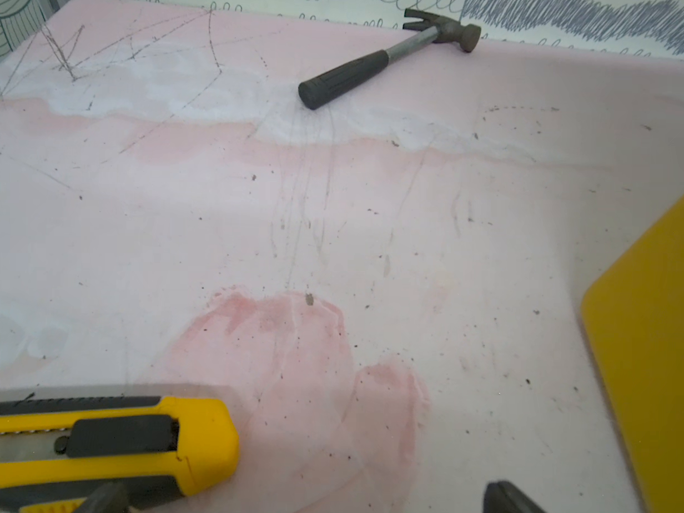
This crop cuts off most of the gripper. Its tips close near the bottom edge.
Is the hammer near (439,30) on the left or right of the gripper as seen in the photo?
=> right
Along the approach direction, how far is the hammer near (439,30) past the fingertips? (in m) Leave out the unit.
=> 0.318
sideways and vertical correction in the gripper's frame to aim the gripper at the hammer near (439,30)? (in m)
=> right: 0.114, up: 0.135
